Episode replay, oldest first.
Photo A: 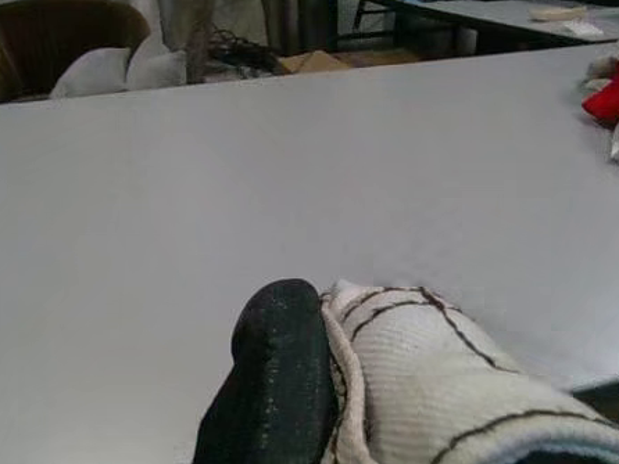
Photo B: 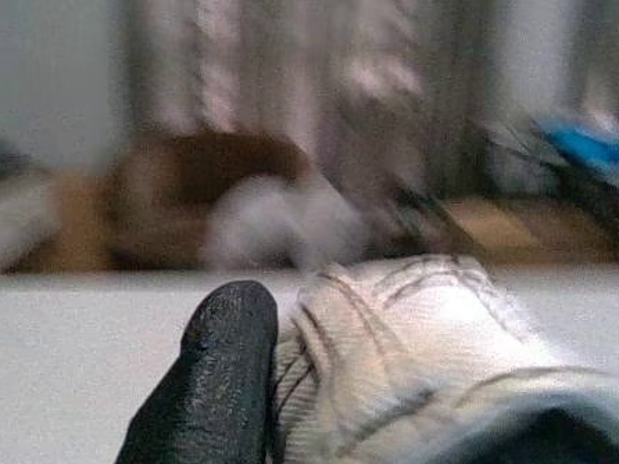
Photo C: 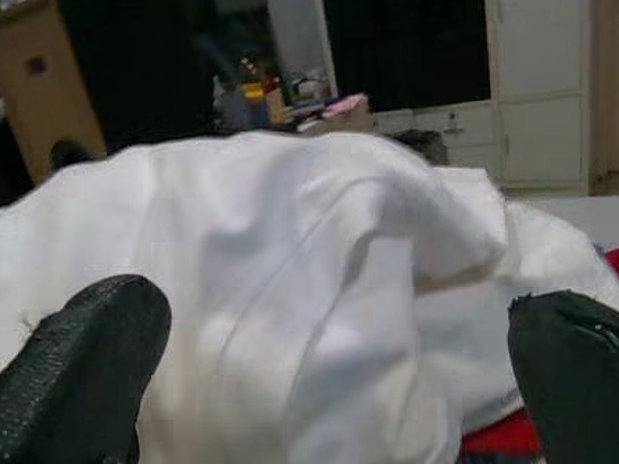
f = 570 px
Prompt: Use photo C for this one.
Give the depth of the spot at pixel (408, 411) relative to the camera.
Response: Its depth is about 6 in.

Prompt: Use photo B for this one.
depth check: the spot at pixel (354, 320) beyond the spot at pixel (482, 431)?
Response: Yes.

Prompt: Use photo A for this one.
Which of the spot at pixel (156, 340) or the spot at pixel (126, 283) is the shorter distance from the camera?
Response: The spot at pixel (156, 340) is the nearer one.

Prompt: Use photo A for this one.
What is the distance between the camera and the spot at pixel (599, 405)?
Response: I'd estimate 10 in.

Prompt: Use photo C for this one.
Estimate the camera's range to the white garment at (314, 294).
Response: I'd estimate 6 in.

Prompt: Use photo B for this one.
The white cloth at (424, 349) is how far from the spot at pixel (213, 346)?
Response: Looks like 1 in.

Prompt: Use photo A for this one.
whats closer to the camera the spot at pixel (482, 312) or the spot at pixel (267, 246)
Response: the spot at pixel (482, 312)

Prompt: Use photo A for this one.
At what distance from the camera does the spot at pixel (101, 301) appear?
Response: Close to 13 in.

